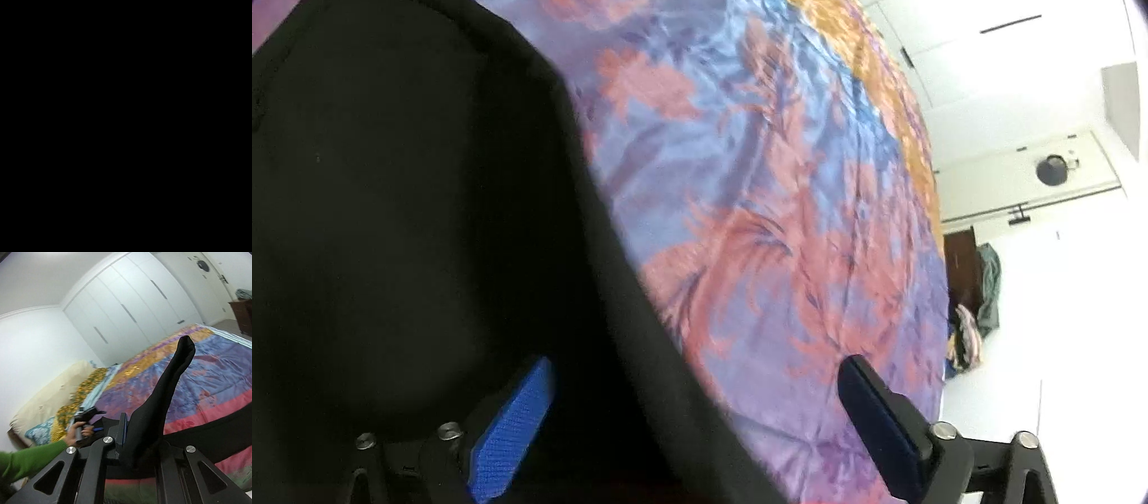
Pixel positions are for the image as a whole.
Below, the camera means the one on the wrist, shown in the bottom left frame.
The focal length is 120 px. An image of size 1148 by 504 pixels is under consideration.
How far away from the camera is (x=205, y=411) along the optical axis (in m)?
0.327

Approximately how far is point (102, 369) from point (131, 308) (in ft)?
4.347

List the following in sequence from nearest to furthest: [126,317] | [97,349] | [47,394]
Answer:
[47,394] → [126,317] → [97,349]

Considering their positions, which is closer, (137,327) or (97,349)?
(137,327)

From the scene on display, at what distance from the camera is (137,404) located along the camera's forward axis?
65.6 cm

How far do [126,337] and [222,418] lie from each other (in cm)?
234.6

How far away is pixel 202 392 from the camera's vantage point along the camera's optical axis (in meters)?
0.407

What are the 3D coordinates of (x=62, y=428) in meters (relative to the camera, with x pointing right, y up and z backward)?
(-0.567, -0.440, -0.888)

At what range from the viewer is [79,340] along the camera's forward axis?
2.484 meters

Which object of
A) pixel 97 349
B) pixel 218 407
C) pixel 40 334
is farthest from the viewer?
pixel 97 349

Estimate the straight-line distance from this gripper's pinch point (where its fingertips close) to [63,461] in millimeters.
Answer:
85

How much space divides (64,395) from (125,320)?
177.5 cm

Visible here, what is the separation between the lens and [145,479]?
24.1cm

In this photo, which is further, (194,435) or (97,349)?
(97,349)

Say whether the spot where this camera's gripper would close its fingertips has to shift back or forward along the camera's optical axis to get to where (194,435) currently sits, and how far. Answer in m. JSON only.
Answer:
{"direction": "forward", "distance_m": 0.154}

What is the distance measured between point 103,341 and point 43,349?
4.360 feet

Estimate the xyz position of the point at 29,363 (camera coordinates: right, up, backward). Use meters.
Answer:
(-1.394, 0.226, -1.294)

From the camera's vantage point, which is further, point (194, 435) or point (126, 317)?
point (126, 317)

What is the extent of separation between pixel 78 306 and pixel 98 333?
33.63 inches

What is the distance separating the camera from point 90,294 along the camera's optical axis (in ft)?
6.684

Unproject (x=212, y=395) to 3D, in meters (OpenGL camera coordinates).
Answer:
(0.317, -0.061, -0.355)

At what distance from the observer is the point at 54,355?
1.744m

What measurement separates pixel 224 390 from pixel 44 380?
1.871 metres

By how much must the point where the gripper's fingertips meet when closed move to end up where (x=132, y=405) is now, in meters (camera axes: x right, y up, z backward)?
(0.034, -0.114, -0.560)

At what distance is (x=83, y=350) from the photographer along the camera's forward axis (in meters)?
2.421

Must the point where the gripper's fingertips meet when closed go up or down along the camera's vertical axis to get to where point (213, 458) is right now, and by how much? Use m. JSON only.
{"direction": "down", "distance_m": 0.142}

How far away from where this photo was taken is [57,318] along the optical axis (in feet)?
7.003
